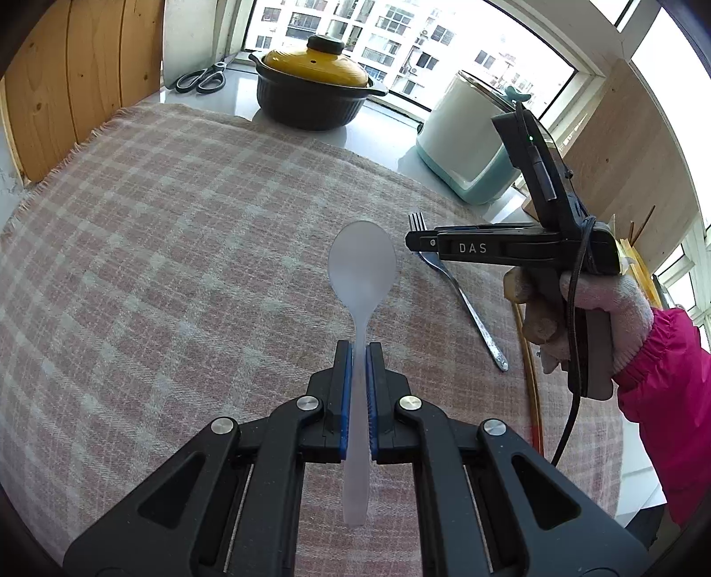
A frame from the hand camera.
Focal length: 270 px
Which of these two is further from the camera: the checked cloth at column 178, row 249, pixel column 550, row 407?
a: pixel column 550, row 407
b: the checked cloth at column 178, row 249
a
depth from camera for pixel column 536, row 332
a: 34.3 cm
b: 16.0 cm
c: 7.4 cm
b
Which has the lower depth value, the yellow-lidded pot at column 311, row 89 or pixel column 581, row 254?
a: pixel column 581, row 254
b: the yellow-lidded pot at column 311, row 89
a
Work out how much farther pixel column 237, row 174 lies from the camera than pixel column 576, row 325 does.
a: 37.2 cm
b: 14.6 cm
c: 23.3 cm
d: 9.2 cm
d
